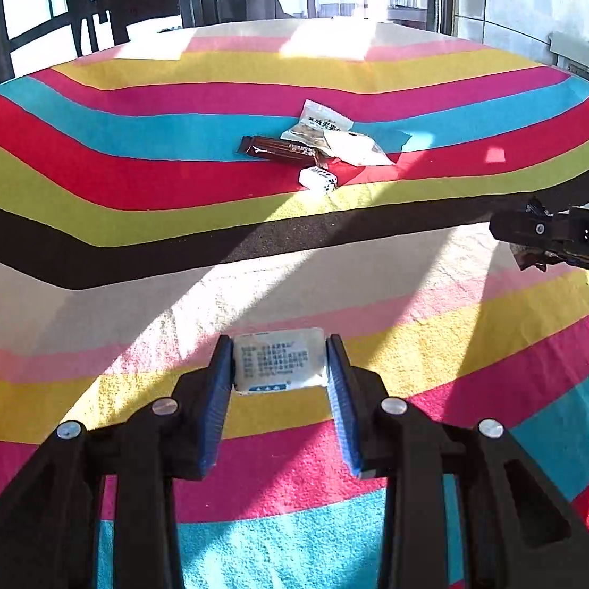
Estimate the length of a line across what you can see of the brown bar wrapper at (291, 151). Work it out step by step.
Physical size ~ 9.3 cm
Edge pixels: (240, 142), (323, 158)
Size in the image = sqrt((323 - 240)**2 + (158 - 142)**2) = 85 px
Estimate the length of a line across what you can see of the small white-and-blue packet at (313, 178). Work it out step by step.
Physical size ~ 3.8 cm
Edge pixels: (299, 174), (336, 186)
Size in the image = sqrt((336 - 299)**2 + (186 - 174)**2) = 39 px
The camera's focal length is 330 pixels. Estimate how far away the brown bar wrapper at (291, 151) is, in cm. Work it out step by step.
Distance from the camera = focal length * physical size / size in the image = 330 * 9.3 / 85 = 36.1 cm
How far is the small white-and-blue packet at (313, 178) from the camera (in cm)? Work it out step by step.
Distance from the camera = focal length * physical size / size in the image = 330 * 3.8 / 39 = 32.2 cm
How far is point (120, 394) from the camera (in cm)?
15.9
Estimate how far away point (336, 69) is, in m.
0.36
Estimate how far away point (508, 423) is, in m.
0.13
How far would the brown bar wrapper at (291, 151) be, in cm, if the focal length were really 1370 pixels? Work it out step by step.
Distance from the camera = focal length * physical size / size in the image = 1370 * 9.3 / 85 = 149.9 cm
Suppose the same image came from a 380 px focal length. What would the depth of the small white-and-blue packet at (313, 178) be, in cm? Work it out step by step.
Distance from the camera = focal length * physical size / size in the image = 380 * 3.8 / 39 = 37.0 cm
